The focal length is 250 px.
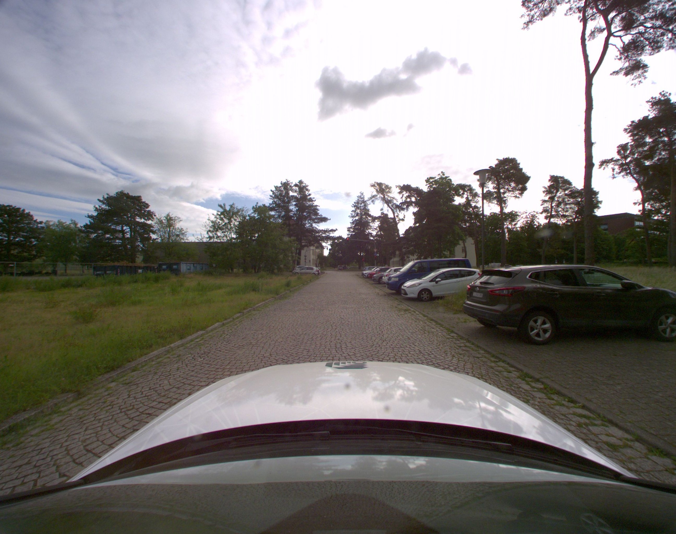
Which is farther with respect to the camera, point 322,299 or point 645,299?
point 322,299

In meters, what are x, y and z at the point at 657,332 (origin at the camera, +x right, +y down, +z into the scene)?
(6.36, 1.34, 5.12)

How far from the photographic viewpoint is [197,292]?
13.5 m

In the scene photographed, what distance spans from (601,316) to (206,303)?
1185cm

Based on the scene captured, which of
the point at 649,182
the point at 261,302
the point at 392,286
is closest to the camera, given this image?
the point at 261,302

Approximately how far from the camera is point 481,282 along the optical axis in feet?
19.2

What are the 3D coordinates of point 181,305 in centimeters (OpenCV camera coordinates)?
(-607, 149, 950)

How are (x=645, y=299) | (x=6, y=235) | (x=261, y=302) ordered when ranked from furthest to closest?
(x=6, y=235)
(x=261, y=302)
(x=645, y=299)

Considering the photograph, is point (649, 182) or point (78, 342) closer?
point (78, 342)

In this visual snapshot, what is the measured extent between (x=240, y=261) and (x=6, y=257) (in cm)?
6728

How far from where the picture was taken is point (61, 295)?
13367 millimetres

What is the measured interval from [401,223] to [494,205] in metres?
24.6

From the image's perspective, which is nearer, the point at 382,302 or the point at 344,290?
the point at 382,302

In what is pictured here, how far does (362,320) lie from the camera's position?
707cm

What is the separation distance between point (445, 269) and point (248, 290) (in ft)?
31.7

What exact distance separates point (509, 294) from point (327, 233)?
56233 mm

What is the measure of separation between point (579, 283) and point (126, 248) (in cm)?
6930

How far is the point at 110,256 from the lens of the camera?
189ft

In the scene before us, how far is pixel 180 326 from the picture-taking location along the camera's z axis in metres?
6.07

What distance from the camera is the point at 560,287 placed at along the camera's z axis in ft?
16.8

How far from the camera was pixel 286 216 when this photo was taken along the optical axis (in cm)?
5644

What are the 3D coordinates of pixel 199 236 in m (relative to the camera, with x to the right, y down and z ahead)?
(-18.80, -3.72, 33.24)

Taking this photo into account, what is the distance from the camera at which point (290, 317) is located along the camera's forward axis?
24.8 ft
